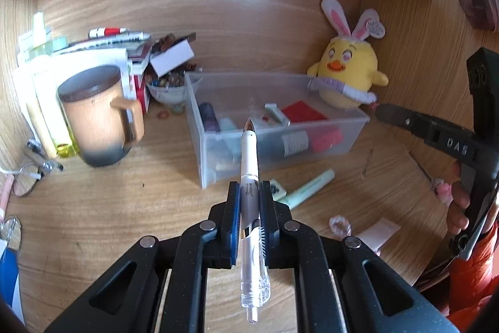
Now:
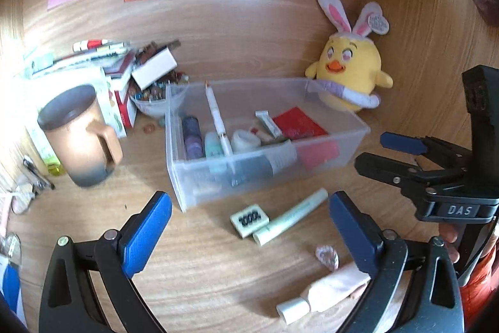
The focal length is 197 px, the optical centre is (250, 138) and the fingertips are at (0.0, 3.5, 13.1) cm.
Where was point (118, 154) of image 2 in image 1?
[141, 130]
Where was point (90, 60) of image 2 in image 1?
[112, 43]
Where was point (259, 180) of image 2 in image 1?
[273, 160]
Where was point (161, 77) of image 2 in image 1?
[177, 67]
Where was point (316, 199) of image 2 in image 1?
[325, 177]
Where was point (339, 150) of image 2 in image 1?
[343, 136]
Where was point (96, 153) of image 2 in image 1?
[116, 130]
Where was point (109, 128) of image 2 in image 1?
[136, 103]
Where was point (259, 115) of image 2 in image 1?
[269, 107]
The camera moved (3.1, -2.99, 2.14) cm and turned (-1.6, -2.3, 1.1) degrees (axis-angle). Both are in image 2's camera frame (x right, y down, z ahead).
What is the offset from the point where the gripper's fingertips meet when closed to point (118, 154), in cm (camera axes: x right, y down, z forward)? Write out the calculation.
Match in image 1: (141, 130)
Lens distortion: too large to triangulate
Depth by eye ≈ 18.6 cm
Right of the camera ≈ -14.9 cm
Down from the camera ≈ 1.8 cm
From the fingertips = (right, down, depth) - fingertips = (-14.9, 1.8, 18.6) - (0.0, 3.5, 13.1) = (-14.9, -1.7, 5.5) cm
Would closing now pinch that exact spot? no
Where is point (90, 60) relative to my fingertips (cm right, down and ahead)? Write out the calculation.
Match in image 1: (112, 43)
Lens distortion: too large to triangulate
Depth by eye ≈ 18.8 cm
Right of the camera ≈ -22.1 cm
Down from the camera ≈ -10.7 cm
From the fingertips = (right, down, depth) - fingertips = (-22.1, -10.7, 18.8) - (0.0, 3.5, 13.1) = (-22.1, -14.2, 5.7) cm
Would closing now pinch that exact spot? no
